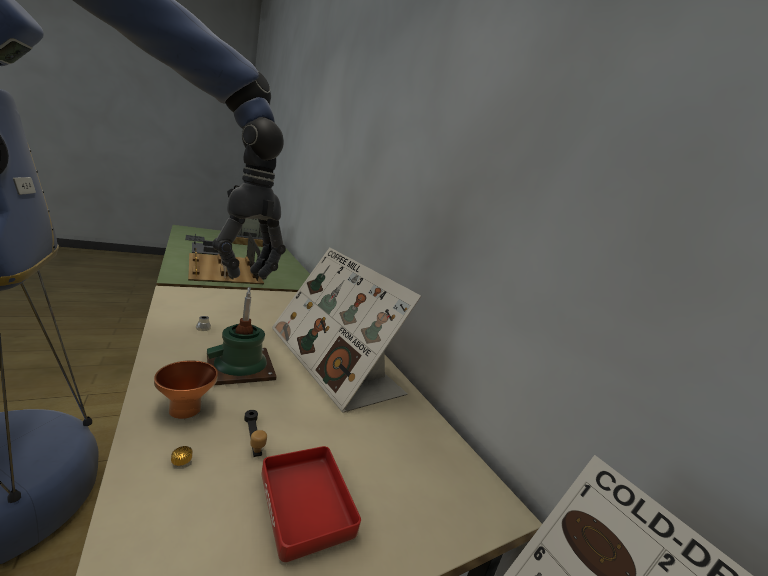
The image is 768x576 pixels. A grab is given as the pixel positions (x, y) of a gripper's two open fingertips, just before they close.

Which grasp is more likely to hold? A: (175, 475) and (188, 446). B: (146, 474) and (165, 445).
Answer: A

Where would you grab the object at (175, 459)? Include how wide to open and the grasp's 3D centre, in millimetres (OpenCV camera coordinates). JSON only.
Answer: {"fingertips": [[162, 463], [199, 457]], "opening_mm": 50, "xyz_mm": [-315, 268, 530]}

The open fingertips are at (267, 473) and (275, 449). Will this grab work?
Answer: No

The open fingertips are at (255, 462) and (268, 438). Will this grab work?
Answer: Yes

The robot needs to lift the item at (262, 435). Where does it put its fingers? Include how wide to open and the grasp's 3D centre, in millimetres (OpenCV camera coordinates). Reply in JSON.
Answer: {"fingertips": [[243, 449], [271, 449]], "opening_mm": 45, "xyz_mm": [-214, 272, 576]}

